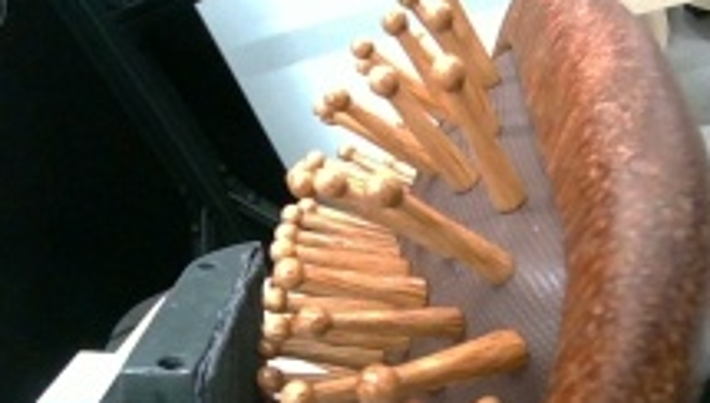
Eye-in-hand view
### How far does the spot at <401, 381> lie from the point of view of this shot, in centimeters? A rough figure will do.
8

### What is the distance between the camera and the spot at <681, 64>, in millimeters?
1646

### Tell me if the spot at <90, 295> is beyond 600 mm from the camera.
yes

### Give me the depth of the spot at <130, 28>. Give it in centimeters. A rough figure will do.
133

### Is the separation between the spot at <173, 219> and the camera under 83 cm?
no

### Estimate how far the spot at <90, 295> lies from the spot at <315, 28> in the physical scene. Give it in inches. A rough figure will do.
28

